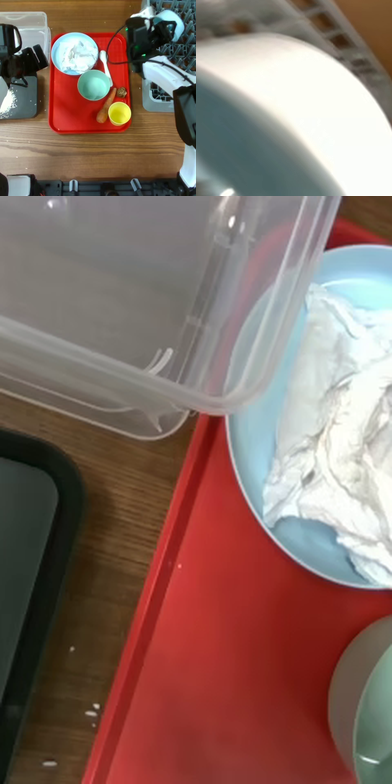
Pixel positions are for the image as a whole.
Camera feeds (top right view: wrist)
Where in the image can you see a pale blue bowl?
[271, 116]

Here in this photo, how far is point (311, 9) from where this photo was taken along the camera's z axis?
1.117 feet

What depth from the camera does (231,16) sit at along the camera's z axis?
0.30m

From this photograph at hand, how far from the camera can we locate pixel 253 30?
0.32 metres

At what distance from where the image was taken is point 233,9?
0.981 ft

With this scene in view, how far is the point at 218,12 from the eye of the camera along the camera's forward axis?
0.28 m

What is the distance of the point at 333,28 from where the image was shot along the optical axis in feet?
1.25

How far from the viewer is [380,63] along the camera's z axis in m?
0.51
